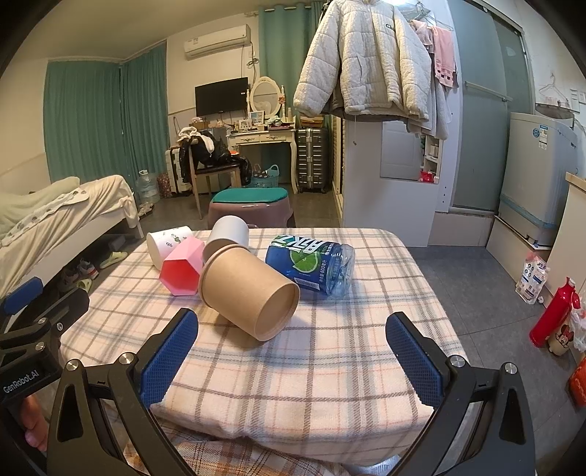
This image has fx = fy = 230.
What's the distance between the blue-labelled plastic bottle at (311,264) and the brown paper cup at (249,293), in inches? Roughly is fine. Tell me briefly.
roughly 4 in

What's the physical length of the brown paper cup at (249,293), in inches? Roughly is fine. Tell me briefly.
Roughly 5 in at its longest.

Please identify which of the blue-labelled plastic bottle at (311,264) and the brown paper cup at (249,293) is nearest the camera. Tell me briefly.
That's the brown paper cup.

